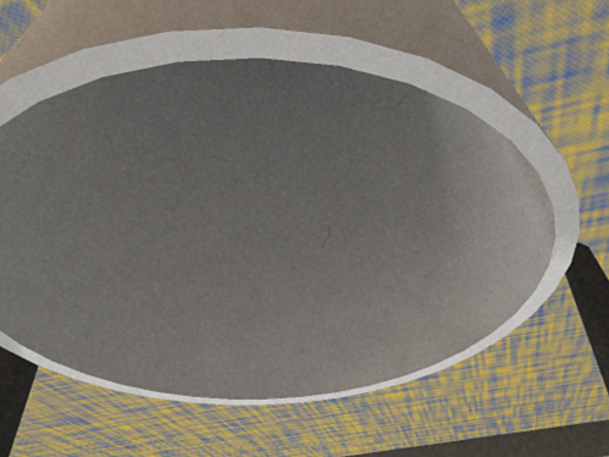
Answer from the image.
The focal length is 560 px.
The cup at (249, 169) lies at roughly 139 mm from the camera.
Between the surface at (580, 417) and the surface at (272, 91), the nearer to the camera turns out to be the surface at (272, 91).
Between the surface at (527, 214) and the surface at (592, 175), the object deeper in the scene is the surface at (592, 175).
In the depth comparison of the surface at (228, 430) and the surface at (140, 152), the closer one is the surface at (140, 152).
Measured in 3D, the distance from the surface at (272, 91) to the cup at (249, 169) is 27 mm.
